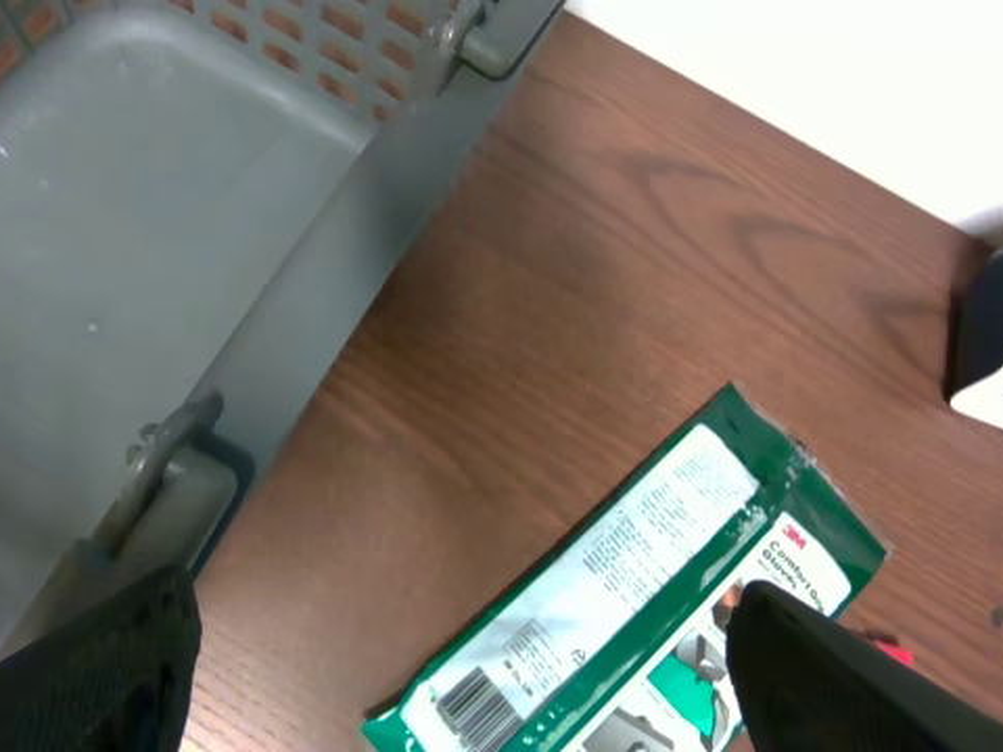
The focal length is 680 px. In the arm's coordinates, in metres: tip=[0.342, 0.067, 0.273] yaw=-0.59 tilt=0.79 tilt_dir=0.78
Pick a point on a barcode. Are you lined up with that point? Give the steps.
Barcode: at (475, 709)
Where the gripper would land if it went straight down: (345, 601)
Error right in the image ≈ 0.068 m
Error up in the image ≈ -0.051 m
Image right, in the arm's axes = (cos(yaw), sin(yaw)) = (cos(-0.59), sin(-0.59)) = (0.831, -0.556)
Image up, in the arm's axes = (-sin(yaw), cos(yaw)) = (0.556, 0.831)
Move = error right · image right + error up · image up = 0.068 · (0.831, -0.556) + (-0.051) · (0.556, 0.831) = (0.028, -0.080) m
Goal = tip + move = (0.342, 0.067) + (0.028, -0.080) = (0.370, -0.013) m
Distance to move = √(0.028² + (-0.080)²) = 0.085 m
Lined up (within 0.02 m)? 0.085 ≥ 0.02, so no
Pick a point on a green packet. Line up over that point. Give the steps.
Green packet: at (590, 648)
Where the gripper would land if it went straight down: (345, 601)
Error right in the image ≈ 0.129 m
Error up in the image ≈ -0.022 m
Image right, in the arm's axes = (cos(yaw), sin(yaw)) = (cos(-0.59), sin(-0.59)) = (0.831, -0.556)
Image up, in the arm's axes = (-sin(yaw), cos(yaw)) = (0.556, 0.831)
Move = error right · image right + error up · image up = 0.129 · (0.831, -0.556) + (-0.022) · (0.556, 0.831) = (0.095, -0.090) m
Goal = tip + move = (0.342, 0.067) + (0.095, -0.090) = (0.437, -0.023) m
Distance to move = √(0.095² + (-0.090)²) = 0.131 m
Lined up already (within 0.02 m)? 0.131 ≥ 0.02, so no
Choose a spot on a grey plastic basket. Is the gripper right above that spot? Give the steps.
Grey plastic basket: at (111, 195)
Where the gripper would land if it went straight down: (345, 601)
Error right in the image ≈ -0.145 m
Error up in the image ≈ 0.215 m
Image right, in the arm's axes = (cos(yaw), sin(yaw)) = (cos(-0.59), sin(-0.59)) = (0.831, -0.556)
Image up, in the arm's axes = (-sin(yaw), cos(yaw)) = (0.556, 0.831)
Move = error right · image right + error up · image up = -0.145 · (0.831, -0.556) + 0.215 · (0.556, 0.831) = (-0.001, 0.259) m
Goal = tip + move = (0.342, 0.067) + (-0.001, 0.259) = (0.341, 0.326) m
Distance to move = √((-0.001)² + 0.259²) = 0.259 m
Lined up (within 0.02 m)? 0.259 ≥ 0.02, so no
